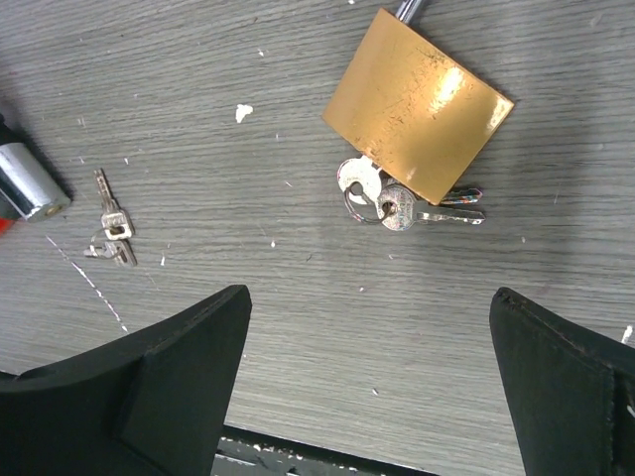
Q: To put a marker next to the brass padlock on the side nearest the key seen at (115, 220), should it go on the left or right of the brass padlock in the photo?
A: left
Q: Sorting the image centre and the brass padlock by x ascending, which comes first, the centre or the object?
A: the centre
Q: Which of the key seen at (115, 220) or the brass padlock survives longer if the picture is cropped upward from its bottom?
A: the brass padlock
Q: To blur out the key seen at (115, 220) for privacy, which half of the image can stay sharp, right or left?
A: right
